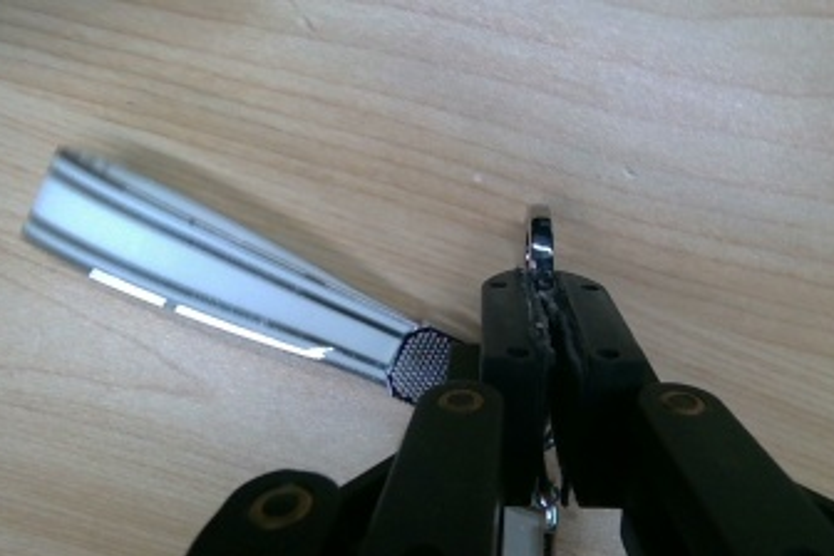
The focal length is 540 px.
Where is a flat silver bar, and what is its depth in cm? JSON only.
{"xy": [217, 299], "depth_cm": 9.6}
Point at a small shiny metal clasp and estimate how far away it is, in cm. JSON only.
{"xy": [539, 234], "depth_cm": 10.9}
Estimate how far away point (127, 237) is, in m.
0.093
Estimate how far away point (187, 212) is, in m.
0.101
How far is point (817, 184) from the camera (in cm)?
11.9
